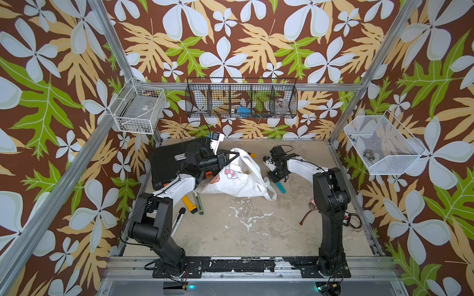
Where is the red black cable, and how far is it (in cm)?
(307, 213), 91.0 cm
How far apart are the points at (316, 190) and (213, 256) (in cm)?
52.5
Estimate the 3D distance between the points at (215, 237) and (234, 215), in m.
0.134
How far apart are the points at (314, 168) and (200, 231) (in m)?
0.599
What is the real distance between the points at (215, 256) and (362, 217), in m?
0.771
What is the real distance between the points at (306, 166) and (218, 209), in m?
0.498
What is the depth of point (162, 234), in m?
0.463
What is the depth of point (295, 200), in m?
0.958
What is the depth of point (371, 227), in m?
0.920
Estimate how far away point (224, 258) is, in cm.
78.9
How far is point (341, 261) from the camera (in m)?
0.679
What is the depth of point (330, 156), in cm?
116.5
